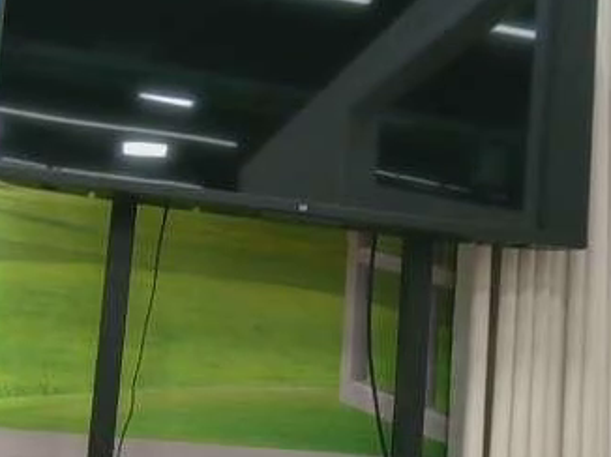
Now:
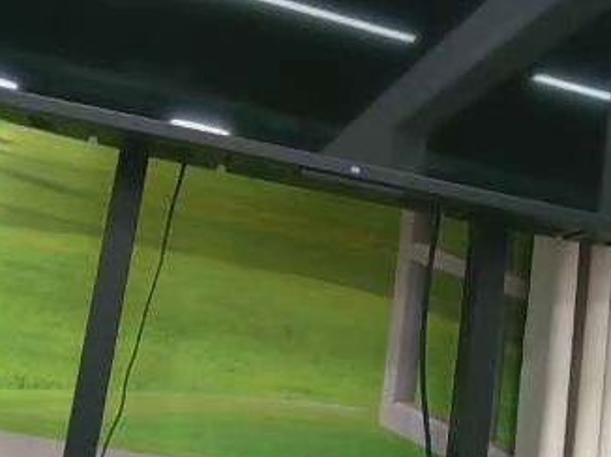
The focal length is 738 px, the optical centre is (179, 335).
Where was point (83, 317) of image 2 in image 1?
[93, 334]
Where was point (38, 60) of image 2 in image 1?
[45, 140]
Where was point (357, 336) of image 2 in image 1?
[317, 329]
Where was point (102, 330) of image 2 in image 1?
[111, 347]
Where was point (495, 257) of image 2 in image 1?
[424, 259]
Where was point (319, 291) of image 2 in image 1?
[284, 294]
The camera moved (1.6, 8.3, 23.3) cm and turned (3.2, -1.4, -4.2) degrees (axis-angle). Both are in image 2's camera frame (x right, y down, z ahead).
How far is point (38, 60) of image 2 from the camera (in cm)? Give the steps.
In image 1: (45, 140)
Lens distortion: small
With the camera's turn undone = (45, 140) rotated by (-3.2, 1.4, 4.2) degrees = (78, 176)
Shift in y = 176 − 60 = 116 px
Pixels from centre = 176 − 335 = -159 px
Depth = (focal length × move down − pixels from centre × move ahead) ÷ shift = (738 × 8.3 − (-159) × 23.3) ÷ 116 = (6125.4 − (-3704.7)) ÷ 116 = 9830.1 ÷ 116 = 84.7 cm
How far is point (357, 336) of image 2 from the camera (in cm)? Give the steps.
In image 1: (317, 329)
Lens distortion: small
With the camera's turn undone = (317, 329) rotated by (-3.2, 1.4, 4.2) degrees = (335, 381)
Shift in y = 381 − 336 = 45 px
Pixels from centre = 381 − 335 = 46 px
Depth = (focal length × move down − pixels from centre × move ahead) ÷ shift = (738 × 8.3 − 46 × 23.3) ÷ 45 = (6125.4 − 1071.8) ÷ 45 = 5053.6 ÷ 45 = 112.3 cm
